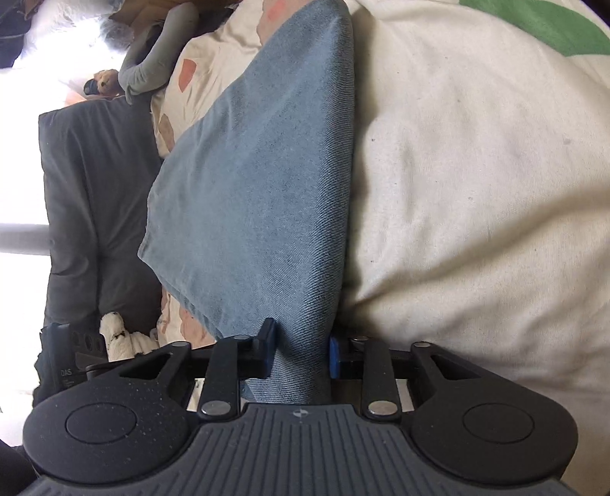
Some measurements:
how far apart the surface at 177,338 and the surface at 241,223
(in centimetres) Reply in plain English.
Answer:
40.7 cm
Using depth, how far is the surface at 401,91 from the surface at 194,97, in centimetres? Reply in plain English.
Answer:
49.1 cm or so.
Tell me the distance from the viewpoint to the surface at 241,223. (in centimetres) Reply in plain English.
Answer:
20.4 cm.
